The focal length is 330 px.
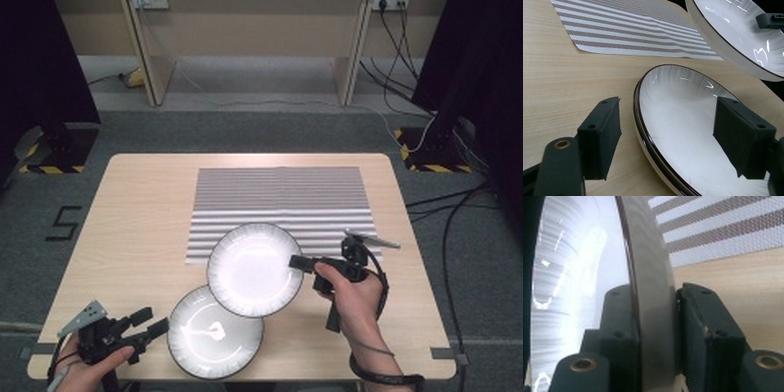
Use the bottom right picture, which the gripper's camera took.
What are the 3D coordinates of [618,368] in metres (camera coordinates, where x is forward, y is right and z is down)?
(0.075, -0.008, 0.017)

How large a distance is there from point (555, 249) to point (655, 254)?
0.462 ft

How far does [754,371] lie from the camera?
0.07 metres

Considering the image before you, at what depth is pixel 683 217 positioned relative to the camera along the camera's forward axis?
0.982ft

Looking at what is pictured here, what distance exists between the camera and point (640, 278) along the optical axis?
0.09 metres

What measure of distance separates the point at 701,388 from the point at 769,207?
0.612ft

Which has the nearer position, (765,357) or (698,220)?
(765,357)

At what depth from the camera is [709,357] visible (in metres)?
0.07

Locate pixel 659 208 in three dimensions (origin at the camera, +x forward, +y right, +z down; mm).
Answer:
(332, 6, -87)

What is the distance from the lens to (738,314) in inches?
9.18

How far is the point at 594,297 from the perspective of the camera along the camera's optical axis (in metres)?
0.21

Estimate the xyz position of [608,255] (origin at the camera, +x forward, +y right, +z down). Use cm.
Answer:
(19.5, -2.7, -2.3)

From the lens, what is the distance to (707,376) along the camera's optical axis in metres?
0.07

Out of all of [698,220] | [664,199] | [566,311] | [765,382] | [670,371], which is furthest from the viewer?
[664,199]

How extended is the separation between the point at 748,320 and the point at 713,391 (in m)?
0.16

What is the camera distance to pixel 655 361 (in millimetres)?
83

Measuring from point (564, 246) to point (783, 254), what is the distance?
0.463 feet

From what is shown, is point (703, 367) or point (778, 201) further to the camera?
point (778, 201)

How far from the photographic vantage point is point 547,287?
228 millimetres

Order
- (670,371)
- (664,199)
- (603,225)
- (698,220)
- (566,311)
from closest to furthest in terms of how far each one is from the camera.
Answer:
(670,371), (603,225), (566,311), (698,220), (664,199)

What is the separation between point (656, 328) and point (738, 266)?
0.555ft

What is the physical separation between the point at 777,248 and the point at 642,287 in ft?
0.52

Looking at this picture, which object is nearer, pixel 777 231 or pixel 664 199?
pixel 777 231
